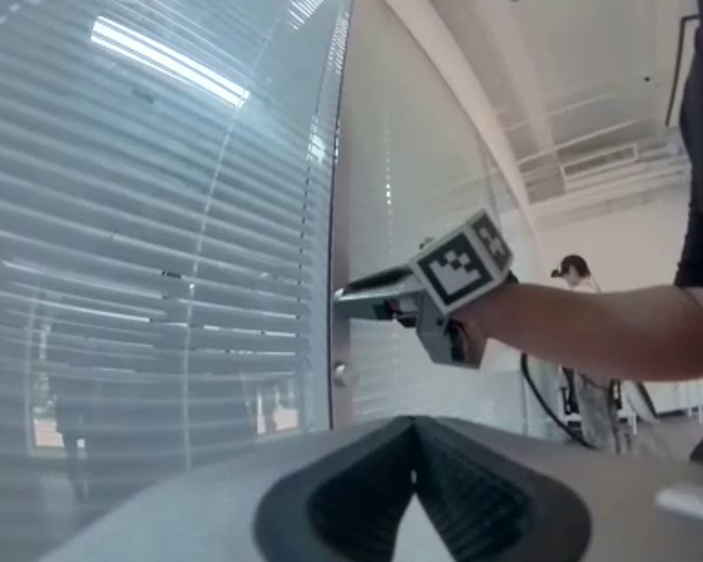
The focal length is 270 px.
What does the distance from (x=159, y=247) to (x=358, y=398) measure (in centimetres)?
28.7

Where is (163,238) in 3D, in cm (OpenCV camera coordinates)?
(-18.4, -4.1, 25.0)

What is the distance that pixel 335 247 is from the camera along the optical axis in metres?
0.377

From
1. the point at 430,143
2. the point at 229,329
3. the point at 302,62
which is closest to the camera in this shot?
the point at 229,329

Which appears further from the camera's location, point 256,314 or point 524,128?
point 524,128

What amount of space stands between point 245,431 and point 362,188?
392 millimetres

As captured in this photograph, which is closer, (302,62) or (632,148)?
(302,62)

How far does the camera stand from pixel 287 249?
1.132 feet

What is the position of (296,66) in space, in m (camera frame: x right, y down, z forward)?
(-0.106, -0.369, 0.412)

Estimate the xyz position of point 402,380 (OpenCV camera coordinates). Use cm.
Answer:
(8.0, 16.2, 42.7)

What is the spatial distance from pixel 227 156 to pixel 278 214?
0.094 m

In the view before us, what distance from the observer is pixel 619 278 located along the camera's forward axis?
7.075 ft

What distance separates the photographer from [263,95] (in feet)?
1.173

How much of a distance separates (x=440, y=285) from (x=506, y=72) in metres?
2.661

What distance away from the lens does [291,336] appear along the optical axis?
0.322 metres

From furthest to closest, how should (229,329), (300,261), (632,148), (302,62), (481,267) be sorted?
(632,148) → (302,62) → (300,261) → (229,329) → (481,267)

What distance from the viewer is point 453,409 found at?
20.85 inches

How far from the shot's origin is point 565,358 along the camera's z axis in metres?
0.211

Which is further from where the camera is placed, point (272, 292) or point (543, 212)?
point (543, 212)

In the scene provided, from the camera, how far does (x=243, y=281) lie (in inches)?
11.78

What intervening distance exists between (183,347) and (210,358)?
0.093ft

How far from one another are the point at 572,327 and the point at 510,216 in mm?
1609

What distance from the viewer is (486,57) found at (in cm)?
170.5
